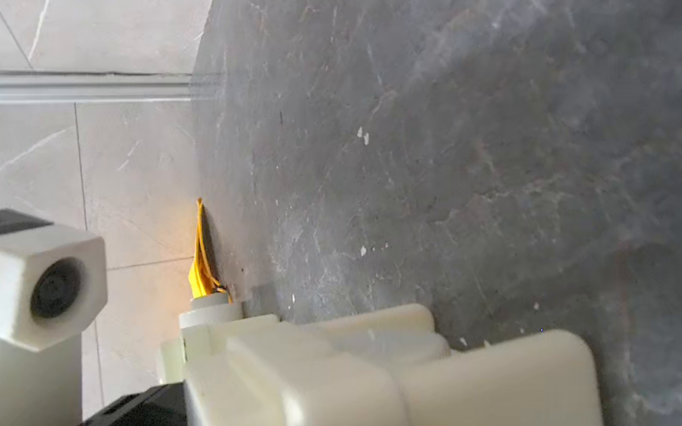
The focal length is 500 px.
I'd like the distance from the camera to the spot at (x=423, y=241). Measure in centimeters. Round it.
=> Looks like 19 cm.
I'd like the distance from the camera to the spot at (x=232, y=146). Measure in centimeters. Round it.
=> Looks like 55 cm.
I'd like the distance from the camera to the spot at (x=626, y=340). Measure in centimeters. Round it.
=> Looks like 11 cm.
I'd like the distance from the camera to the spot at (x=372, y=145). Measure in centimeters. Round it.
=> Looks like 23 cm.
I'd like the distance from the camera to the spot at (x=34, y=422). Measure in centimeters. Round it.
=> Looks like 19 cm.
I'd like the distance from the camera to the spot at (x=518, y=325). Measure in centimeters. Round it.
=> Looks like 15 cm.
